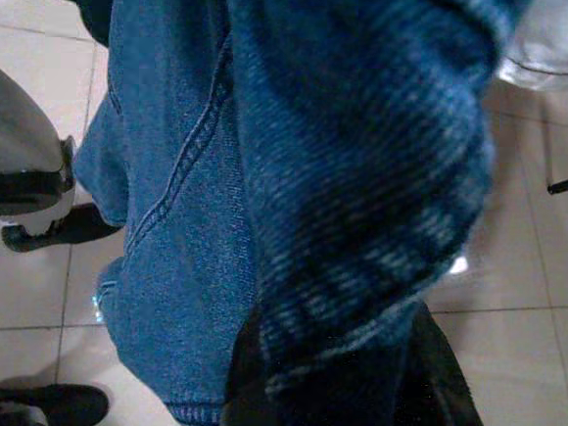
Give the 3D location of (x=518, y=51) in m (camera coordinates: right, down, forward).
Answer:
(0.142, -0.098, 0.232)

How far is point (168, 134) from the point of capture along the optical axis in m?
0.129

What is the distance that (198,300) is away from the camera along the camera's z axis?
0.388ft

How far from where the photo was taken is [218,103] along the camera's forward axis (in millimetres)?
102

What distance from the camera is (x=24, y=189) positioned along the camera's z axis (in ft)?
1.187

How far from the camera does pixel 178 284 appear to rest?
12.9 cm

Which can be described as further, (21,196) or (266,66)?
(21,196)

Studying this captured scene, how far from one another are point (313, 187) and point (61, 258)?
706 millimetres

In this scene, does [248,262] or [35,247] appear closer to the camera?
[248,262]

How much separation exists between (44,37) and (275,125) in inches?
33.74

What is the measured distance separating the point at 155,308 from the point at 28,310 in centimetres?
59.8

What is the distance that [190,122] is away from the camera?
0.114m

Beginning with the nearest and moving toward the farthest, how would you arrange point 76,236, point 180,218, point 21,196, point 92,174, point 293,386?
point 293,386, point 180,218, point 92,174, point 21,196, point 76,236

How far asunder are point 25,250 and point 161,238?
24.02 inches

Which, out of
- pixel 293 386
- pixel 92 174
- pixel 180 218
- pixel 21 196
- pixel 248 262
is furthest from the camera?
pixel 21 196

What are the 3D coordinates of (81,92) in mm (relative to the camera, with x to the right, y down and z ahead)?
(-366, -218, 711)

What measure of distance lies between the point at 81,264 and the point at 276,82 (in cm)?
68.9

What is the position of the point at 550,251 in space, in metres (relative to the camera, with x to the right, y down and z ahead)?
(0.672, 0.096, 0.970)

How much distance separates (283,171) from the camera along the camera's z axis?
0.199 feet

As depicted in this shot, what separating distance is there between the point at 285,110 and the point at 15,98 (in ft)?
1.096

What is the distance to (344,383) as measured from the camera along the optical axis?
0.057 metres

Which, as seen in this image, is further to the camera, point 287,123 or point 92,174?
point 92,174

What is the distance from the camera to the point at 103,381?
24.65 inches
